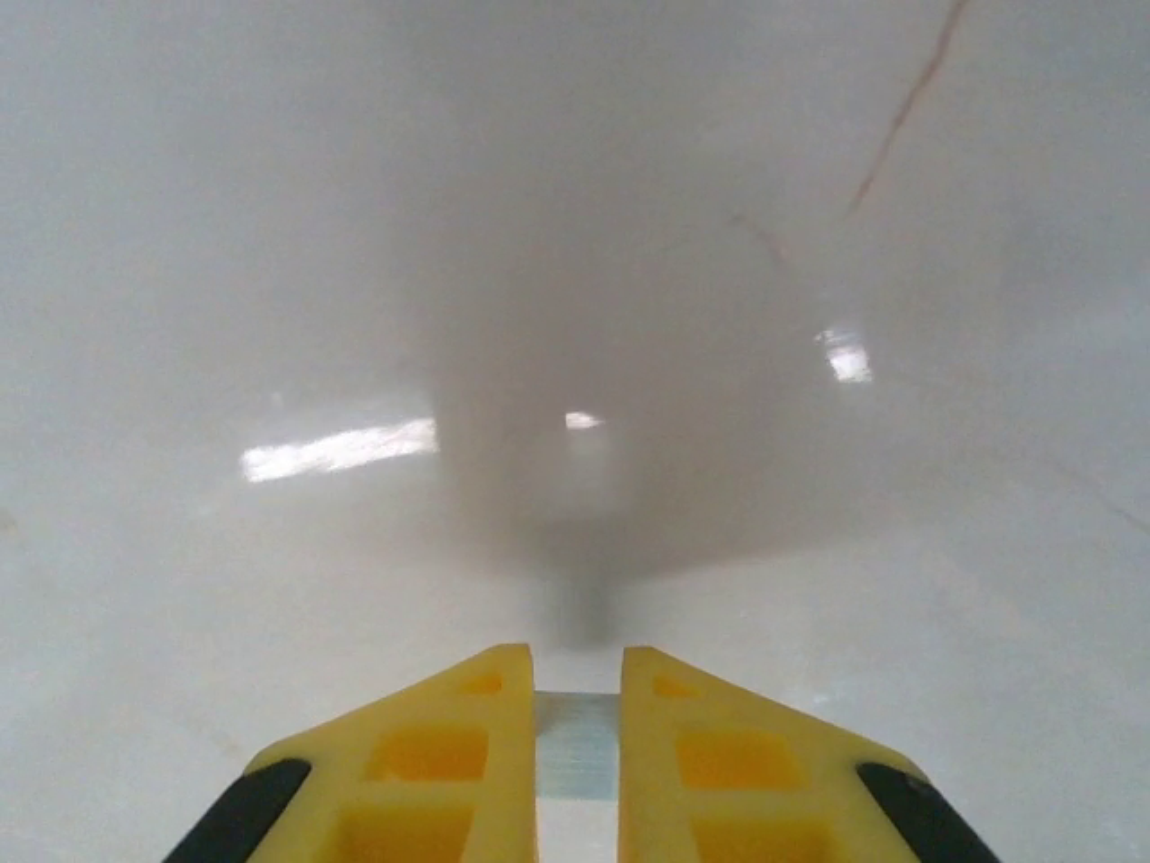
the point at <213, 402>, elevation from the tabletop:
0.0 inches.
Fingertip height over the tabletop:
0.6 inches.
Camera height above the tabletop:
3.0 inches.
